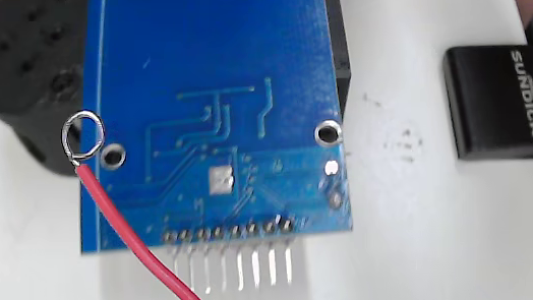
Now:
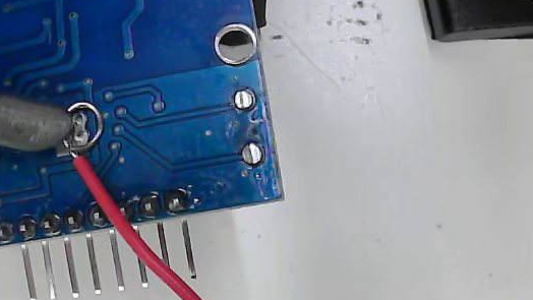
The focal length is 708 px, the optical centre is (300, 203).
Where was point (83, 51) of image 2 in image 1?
[232, 129]
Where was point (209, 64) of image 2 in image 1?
[311, 144]
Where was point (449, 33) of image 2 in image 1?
[468, 152]
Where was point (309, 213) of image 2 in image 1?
[364, 279]
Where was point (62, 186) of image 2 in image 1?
[212, 211]
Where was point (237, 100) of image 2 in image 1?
[327, 167]
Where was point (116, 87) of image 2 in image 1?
[252, 153]
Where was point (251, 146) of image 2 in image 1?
[335, 195]
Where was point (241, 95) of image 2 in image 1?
[330, 164]
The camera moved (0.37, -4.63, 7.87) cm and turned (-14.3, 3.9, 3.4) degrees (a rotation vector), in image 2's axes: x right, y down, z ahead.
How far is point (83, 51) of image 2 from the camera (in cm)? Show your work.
In image 1: (232, 129)
Lens distortion: too large to triangulate
Depth by eye: about 13.3 cm
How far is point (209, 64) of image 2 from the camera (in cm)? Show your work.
In image 1: (311, 144)
Lens distortion: small
Without the rotation = (311, 144) rotated by (14.3, -3.9, -3.4) degrees = (253, -41)
Shift in y = -41 - 64 = -105 px
Pixels from centre = -41 - 203 = -244 px
Depth = (focal length * move down - pixels from centre * move ahead) / shift = (708 * (-4.63) - (-244) * 7.87) / (-105) = (-3278.04 - (-1920.28)) / (-105) = -1357.76 / (-105) = 12.9 cm
